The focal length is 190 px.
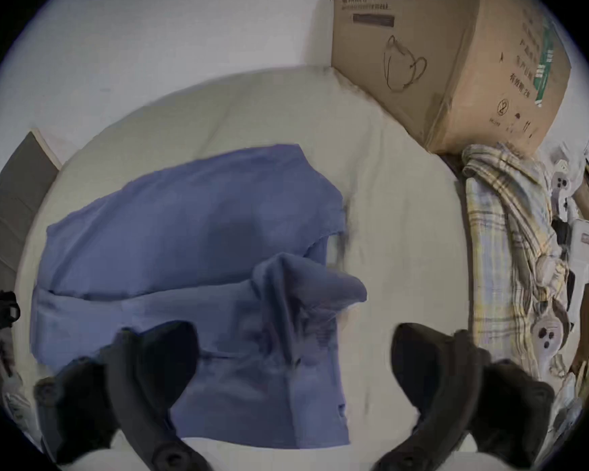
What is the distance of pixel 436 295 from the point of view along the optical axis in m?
0.143

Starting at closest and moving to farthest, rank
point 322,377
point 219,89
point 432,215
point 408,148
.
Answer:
point 322,377 → point 432,215 → point 408,148 → point 219,89

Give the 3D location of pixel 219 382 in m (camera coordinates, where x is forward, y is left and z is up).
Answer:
(0.140, 0.072, -0.142)

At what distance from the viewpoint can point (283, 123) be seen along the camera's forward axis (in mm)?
274

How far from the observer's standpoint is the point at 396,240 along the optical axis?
0.172 m

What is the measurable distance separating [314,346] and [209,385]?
118mm

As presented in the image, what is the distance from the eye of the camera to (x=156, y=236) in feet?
0.702

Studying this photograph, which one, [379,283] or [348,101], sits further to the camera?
[348,101]

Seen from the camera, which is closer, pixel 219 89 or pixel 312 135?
pixel 312 135

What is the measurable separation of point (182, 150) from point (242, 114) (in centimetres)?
13.0

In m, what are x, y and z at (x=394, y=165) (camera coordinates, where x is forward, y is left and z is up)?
(0.227, -0.137, 0.096)

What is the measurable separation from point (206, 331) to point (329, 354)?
0.119 metres

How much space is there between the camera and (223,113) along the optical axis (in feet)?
1.018

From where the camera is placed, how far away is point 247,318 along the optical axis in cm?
16.6

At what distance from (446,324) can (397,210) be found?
0.129m

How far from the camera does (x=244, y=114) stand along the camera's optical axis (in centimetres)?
30.1

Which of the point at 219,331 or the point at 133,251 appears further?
the point at 133,251

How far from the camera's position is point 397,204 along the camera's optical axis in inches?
7.62

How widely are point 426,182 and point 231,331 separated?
293 millimetres

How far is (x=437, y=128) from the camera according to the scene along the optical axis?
225 millimetres

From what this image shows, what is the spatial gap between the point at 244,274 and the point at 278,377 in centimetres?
10.7

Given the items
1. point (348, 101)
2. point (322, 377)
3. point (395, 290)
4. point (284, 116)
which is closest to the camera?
point (322, 377)

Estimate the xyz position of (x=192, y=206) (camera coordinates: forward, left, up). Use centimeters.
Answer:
(19.2, 11.3, 3.3)
